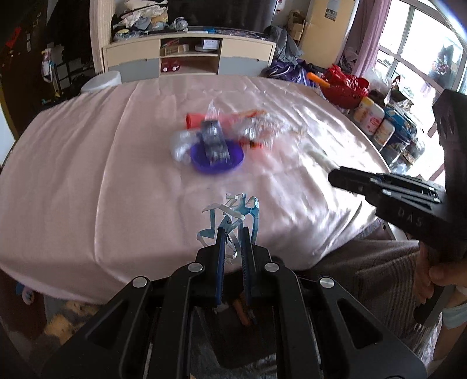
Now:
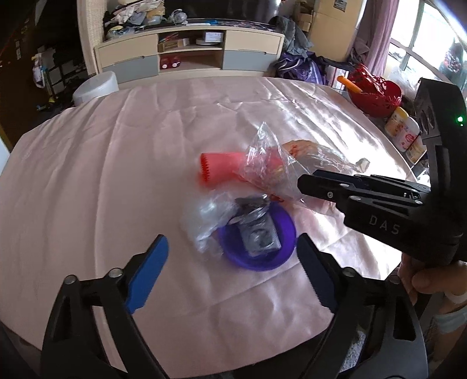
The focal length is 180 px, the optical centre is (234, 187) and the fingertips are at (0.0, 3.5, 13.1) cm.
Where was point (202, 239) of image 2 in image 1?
[179, 153]
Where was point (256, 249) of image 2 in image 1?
[213, 160]
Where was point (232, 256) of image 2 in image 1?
[197, 164]
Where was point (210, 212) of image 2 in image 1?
[186, 137]
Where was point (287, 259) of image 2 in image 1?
[235, 171]
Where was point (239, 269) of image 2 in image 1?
[202, 175]
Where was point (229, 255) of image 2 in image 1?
[196, 163]
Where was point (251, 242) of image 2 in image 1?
[211, 156]
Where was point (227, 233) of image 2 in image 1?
[196, 151]
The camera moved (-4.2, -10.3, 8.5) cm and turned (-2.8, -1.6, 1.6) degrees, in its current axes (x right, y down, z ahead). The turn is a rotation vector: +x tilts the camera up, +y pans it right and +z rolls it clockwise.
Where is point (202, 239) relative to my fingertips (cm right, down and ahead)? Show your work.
Same point in image 1: (179, 153)
Lens distortion: small
With the camera's turn undone = (179, 153) rotated by (2.8, 1.6, -1.6) degrees = (183, 146)
Disparity in y = 146 − 239 = -93 px
Pixels from centre = 146 − 187 = -41 px
Depth = (focal length × move down − pixels from centre × move ahead) ÷ disparity = (180 × (-10.3) − (-41) × 8.5) ÷ (-93) = (-1854 − (-348.5)) ÷ (-93) = -1505.5 ÷ (-93) = 16.2 cm
Right of the camera ≈ -3.0 cm
Down from the camera ≈ 4.8 cm
From the fingertips = (right, down, depth) − fingertips = (-3.0, 4.8, 16.2) − (0.0, 3.5, 13.1) = (-3.0, 1.3, 3.1) cm
Is that point where the fingertips would close? no
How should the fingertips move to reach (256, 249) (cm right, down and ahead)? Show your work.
Same point in image 1: (213, 160)
Lens distortion: small
With the camera's turn undone = (213, 160) rotated by (2.8, 1.6, -1.6) degrees = (217, 152)
Disparity in y = 152 − 249 = -97 px
Pixels from centre = 152 − 187 = -35 px
Depth = (focal length × move down − pixels from centre × move ahead) ÷ disparity = (180 × (-10.3) − (-35) × 8.5) ÷ (-97) = (-1854 − (-297.5)) ÷ (-97) = -1556.5 ÷ (-97) = 16.0 cm
Right of the camera ≈ 2.1 cm
Down from the camera ≈ 5.7 cm
From the fingertips = (right, down, depth) − fingertips = (2.1, 5.7, 16.0) − (0.0, 3.5, 13.1) = (2.1, 2.2, 2.9) cm
Is that point where the fingertips would close? no
